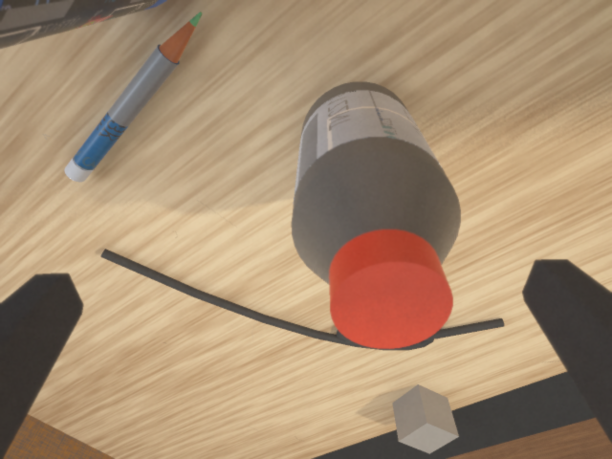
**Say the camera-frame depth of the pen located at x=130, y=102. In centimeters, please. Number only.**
17.3

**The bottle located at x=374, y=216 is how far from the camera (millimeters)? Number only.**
102

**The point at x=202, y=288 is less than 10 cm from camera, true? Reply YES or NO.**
NO

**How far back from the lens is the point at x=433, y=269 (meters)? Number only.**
0.090

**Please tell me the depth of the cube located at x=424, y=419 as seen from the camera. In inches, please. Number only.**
10.9

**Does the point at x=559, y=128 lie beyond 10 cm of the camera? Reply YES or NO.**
YES

